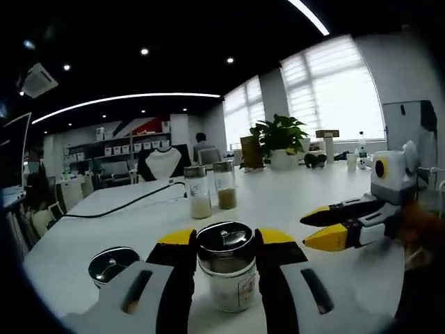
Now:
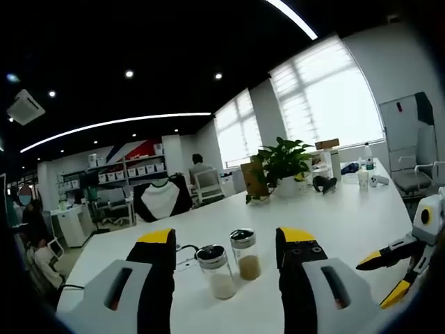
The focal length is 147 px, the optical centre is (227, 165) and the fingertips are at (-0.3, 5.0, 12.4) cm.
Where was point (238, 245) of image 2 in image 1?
[216, 167]
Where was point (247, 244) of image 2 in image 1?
[224, 166]
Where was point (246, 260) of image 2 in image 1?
[225, 192]
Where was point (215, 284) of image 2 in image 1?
[193, 205]
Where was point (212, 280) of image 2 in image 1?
[192, 202]
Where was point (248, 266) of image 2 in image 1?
[226, 195]
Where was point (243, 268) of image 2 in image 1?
[221, 197]
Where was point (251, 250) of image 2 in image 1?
[230, 180]
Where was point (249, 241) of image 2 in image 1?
[227, 164]
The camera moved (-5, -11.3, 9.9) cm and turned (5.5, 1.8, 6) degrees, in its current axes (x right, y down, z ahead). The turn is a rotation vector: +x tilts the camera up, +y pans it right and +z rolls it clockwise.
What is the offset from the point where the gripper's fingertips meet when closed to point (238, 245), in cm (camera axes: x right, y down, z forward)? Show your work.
Same point in image 1: (216, 167)
Lens distortion: too large to triangulate
Depth ≈ 25.8 cm
Right of the camera ≈ 2.2 cm
Down from the camera ≈ 15.9 cm
Offset = (right, down, depth) - fingertips = (2.2, 15.9, 25.8) - (-0.3, 5.0, 12.4) = (2.5, 10.9, 13.4) cm
Between the fingers? no
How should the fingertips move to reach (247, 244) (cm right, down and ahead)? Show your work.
Same point in image 1: (224, 166)
Lens distortion: too large to triangulate
Depth ≈ 25.7 cm
Right of the camera ≈ 3.9 cm
Down from the camera ≈ 15.6 cm
Offset = (right, down, depth) - fingertips = (3.9, 15.6, 25.7) - (-0.3, 5.0, 12.4) = (4.2, 10.6, 13.3) cm
Between the fingers? no
